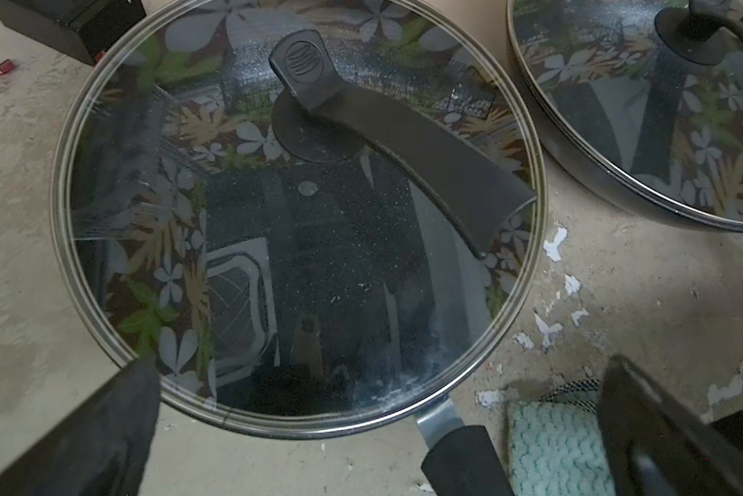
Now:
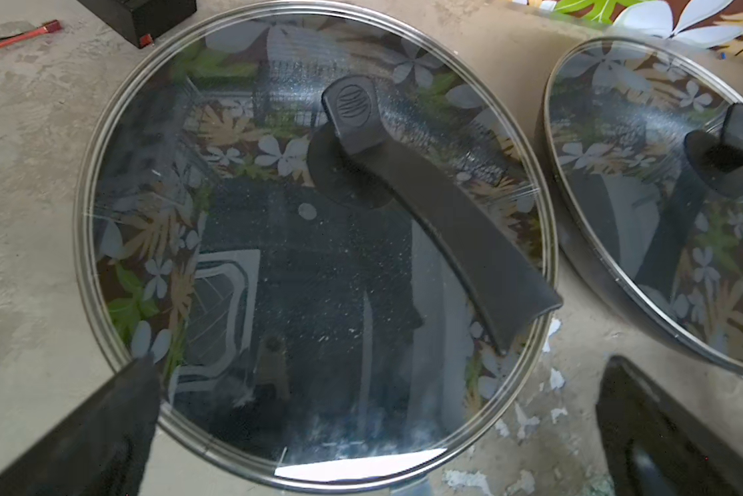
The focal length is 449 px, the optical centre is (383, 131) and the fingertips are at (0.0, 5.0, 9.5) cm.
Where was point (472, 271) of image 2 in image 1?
[439, 186]
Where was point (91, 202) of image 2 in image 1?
[69, 220]
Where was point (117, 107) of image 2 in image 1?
[75, 125]
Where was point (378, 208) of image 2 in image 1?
[352, 157]
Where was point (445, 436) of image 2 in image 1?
[461, 355]
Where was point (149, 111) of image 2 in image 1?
[124, 125]
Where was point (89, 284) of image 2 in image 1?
[84, 301]
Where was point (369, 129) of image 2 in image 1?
[325, 81]
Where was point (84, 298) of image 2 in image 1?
[82, 314]
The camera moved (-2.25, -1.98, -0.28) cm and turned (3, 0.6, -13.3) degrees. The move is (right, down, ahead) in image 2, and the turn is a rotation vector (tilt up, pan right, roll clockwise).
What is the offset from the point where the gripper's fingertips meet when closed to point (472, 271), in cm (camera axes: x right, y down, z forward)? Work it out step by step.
Same point in image 1: (439, 186)
Lens distortion: small
With the camera's turn undone = (439, 186) rotated by (-3, -0.6, 13.3) degrees = (418, 221)
Parallax in x = 418 - 472 = -54 px
Pixels from centre = 418 - 383 = 35 px
Depth = (focal length * move right - pixels from centre * move ahead) / parallax = (449 * (-2.25) - 35 * (-0.28)) / (-54) = (-1010.25 - (-9.8)) / (-54) = -1000.45 / (-54) = 18.5 cm
Right of the camera: about 3.7 cm
Down from the camera: about 5.4 cm
Offset = (right, down, depth) - fingertips = (3.7, 5.4, 18.5) - (0.0, 5.0, 9.5) = (3.7, 0.4, 9.0) cm
Would the fingertips close on that exact spot? no
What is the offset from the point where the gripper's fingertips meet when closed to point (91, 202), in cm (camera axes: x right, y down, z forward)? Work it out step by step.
Same point in image 1: (69, 220)
Lens distortion: small
With the camera's turn undone = (69, 220) rotated by (-3, -0.6, 13.3) degrees = (45, 169)
Parallax in x = 45 - 91 = -46 px
Pixels from centre = 45 - 383 = -338 px
Depth = (focal length * move right - pixels from centre * move ahead) / parallax = (449 * (-2.25) - (-338) * (-0.28)) / (-46) = (-1010.25 - 94.64) / (-46) = -1104.89 / (-46) = 24.0 cm
Right of the camera: about -15.6 cm
Down from the camera: about 3.6 cm
Offset = (right, down, depth) - fingertips = (-15.6, 3.6, 24.0) - (0.0, 5.0, 9.5) = (-15.6, -1.4, 14.5) cm
Would the fingertips close on that exact spot? no
